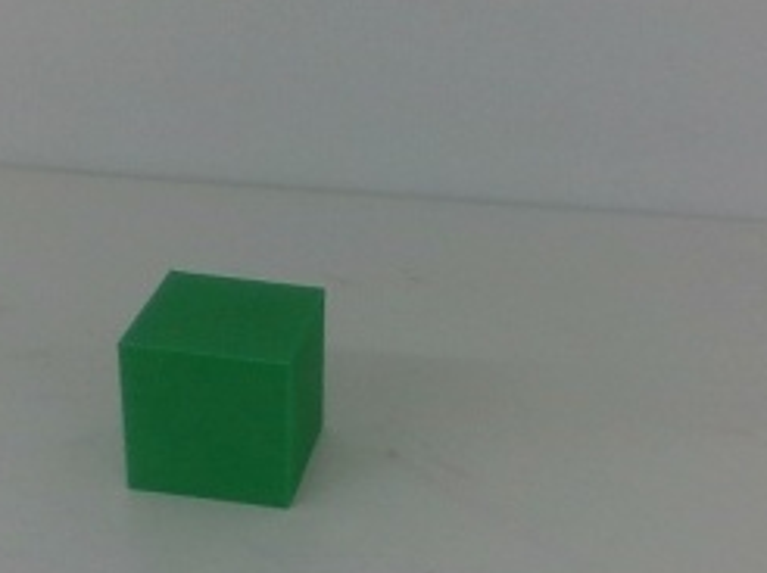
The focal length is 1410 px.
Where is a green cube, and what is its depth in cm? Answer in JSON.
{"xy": [222, 381], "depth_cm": 39.5}
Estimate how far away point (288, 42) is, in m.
0.61
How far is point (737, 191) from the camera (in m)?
0.64
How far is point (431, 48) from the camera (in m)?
0.61
